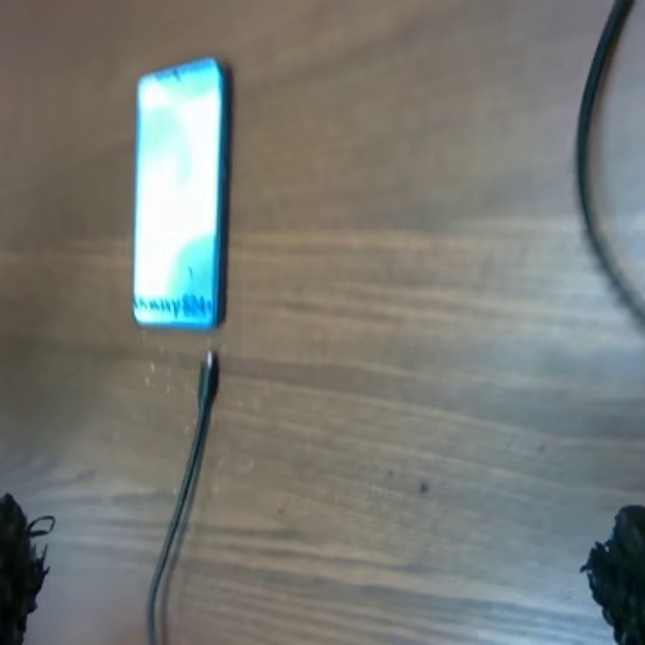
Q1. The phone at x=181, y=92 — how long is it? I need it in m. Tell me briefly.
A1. At its longest, the phone at x=181, y=92 measures roughly 0.159 m.

